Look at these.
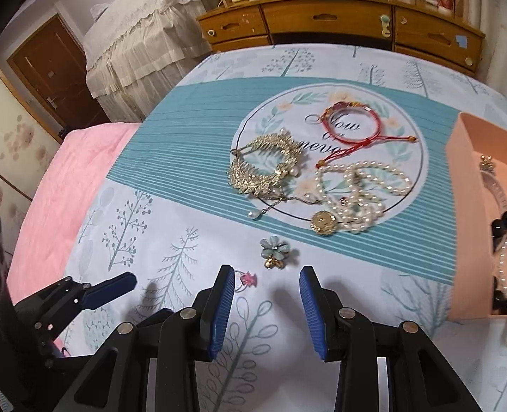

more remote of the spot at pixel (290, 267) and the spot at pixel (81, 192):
The spot at pixel (81, 192).
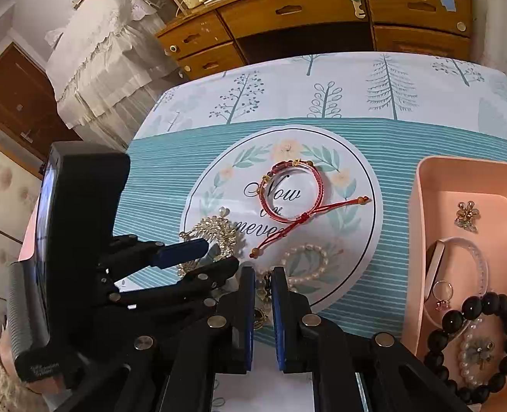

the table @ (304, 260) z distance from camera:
183 millimetres.
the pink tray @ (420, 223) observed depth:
117 millimetres.
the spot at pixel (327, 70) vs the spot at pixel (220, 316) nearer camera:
The spot at pixel (220, 316).
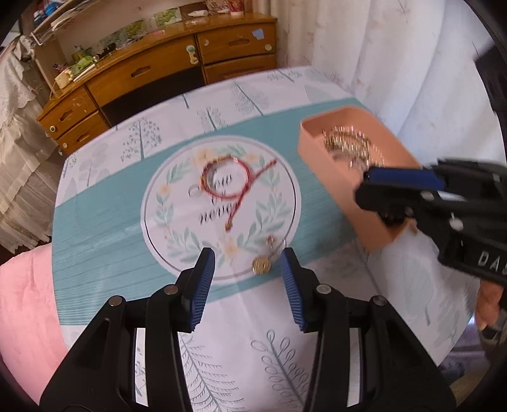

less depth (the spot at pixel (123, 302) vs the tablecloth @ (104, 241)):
The spot at pixel (123, 302).
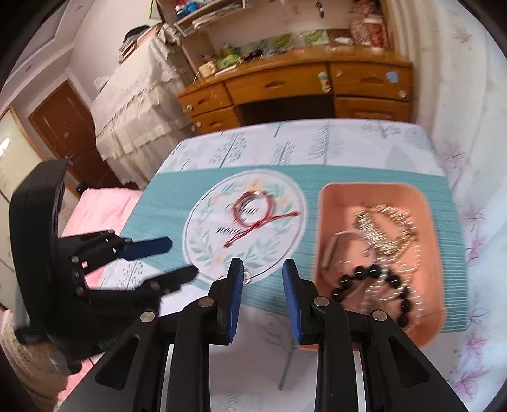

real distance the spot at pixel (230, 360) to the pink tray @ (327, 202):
221 millimetres.
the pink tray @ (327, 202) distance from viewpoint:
223 millimetres.
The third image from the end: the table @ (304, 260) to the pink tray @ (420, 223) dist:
96 millimetres.
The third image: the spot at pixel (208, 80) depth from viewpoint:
737 millimetres.
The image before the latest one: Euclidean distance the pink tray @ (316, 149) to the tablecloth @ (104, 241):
307 millimetres.
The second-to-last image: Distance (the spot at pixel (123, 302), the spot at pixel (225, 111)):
320 millimetres.
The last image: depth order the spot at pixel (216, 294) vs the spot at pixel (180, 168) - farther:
The spot at pixel (180, 168).
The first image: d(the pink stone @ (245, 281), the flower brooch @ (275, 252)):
32 millimetres.
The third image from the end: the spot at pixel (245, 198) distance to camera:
236 millimetres.
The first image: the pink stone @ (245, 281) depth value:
156 millimetres.
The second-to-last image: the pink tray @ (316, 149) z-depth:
212 millimetres.
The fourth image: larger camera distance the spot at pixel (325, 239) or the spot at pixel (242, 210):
The spot at pixel (242, 210).
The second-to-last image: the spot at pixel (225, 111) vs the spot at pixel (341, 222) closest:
The spot at pixel (341, 222).
